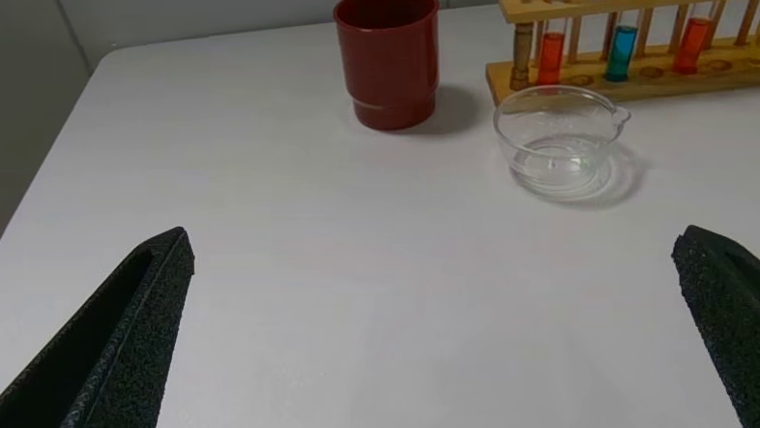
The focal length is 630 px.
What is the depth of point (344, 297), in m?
0.385
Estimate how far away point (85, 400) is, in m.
0.080
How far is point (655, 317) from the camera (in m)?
0.352
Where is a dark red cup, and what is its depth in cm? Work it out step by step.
Position in the image: (370, 48)
Edge pixels: (342, 58), (436, 58)
Span in pixels = 436 − 342 = 94 px
Actual span ≈ 7.2 cm
Depth = focal length × actual span ÷ span in pixels = 630 × 7.2 ÷ 94 = 48.3 cm
